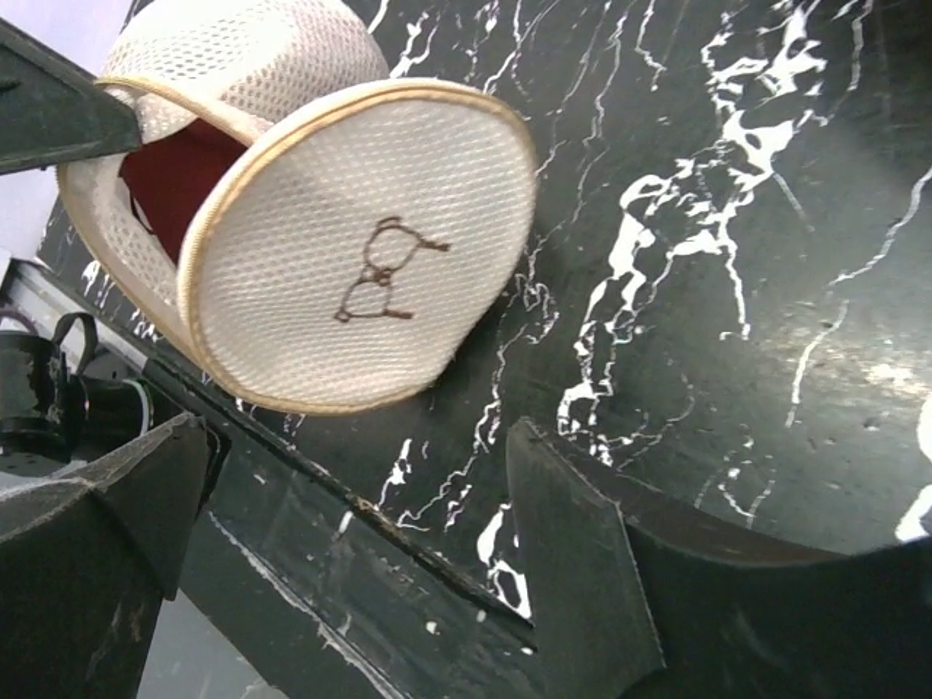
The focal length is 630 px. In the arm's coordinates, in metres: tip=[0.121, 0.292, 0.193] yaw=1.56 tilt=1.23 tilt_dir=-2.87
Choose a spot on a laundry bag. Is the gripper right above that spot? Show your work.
Laundry bag: at (305, 229)
Where the gripper would land: (601, 472)
Offset right in the image ≈ -0.050 m
Offset up in the image ≈ 0.078 m
Image right, in the arm's axes = (cos(yaw), sin(yaw)) = (cos(1.56), sin(1.56)) = (0.011, 1.000)
Image up, in the arm's axes = (-sin(yaw), cos(yaw)) = (-1.000, 0.011)
Move = offset right · image right + offset up · image up = -0.050 · (0.011, 1.000) + 0.078 · (-1.000, 0.011) = (-0.079, -0.049) m
Target = tip + move = (0.121, 0.292) + (-0.079, -0.049) = (0.042, 0.243) m
Distance to move = √((-0.079)² + (-0.049)²) = 0.093 m
Lined up (within 0.02 m)? 0.093 ≥ 0.02, so no
